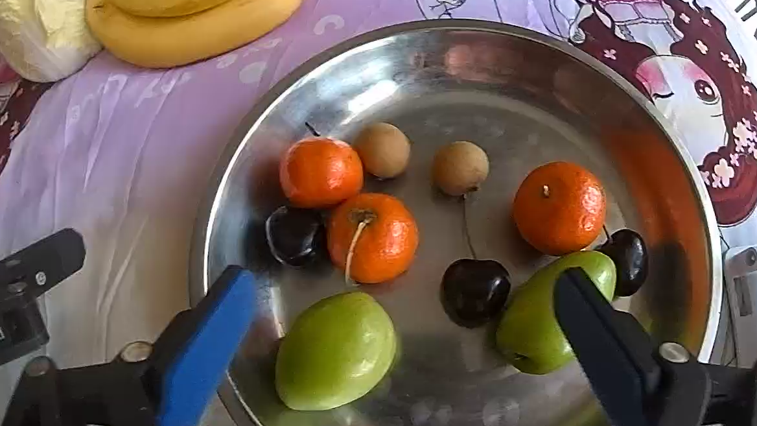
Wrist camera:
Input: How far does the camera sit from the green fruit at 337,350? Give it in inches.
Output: 5.1
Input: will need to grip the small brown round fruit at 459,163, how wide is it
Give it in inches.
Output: 1.1
